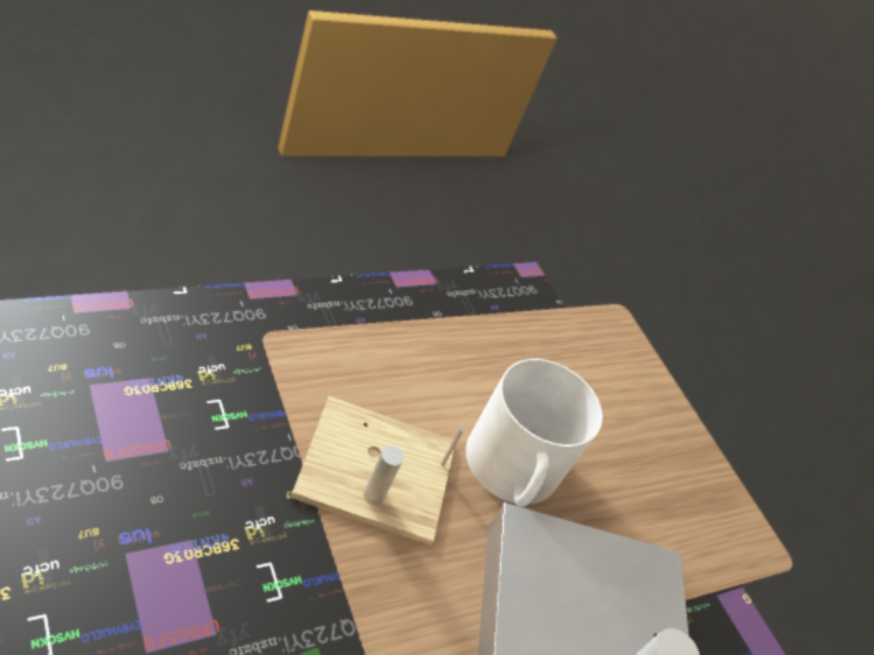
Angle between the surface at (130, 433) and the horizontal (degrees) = 0
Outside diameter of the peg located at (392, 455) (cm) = 2.0
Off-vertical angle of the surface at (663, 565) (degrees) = 90
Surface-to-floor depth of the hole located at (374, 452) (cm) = 0.5
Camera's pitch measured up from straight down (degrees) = 47
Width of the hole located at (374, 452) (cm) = 1.3
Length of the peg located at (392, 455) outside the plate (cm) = 6.2
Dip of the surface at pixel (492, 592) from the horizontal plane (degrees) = 89
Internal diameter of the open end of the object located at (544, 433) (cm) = 9.5
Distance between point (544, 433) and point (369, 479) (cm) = 20.9
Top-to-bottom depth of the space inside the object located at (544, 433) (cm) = 9.3
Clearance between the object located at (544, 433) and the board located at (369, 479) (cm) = 1.3
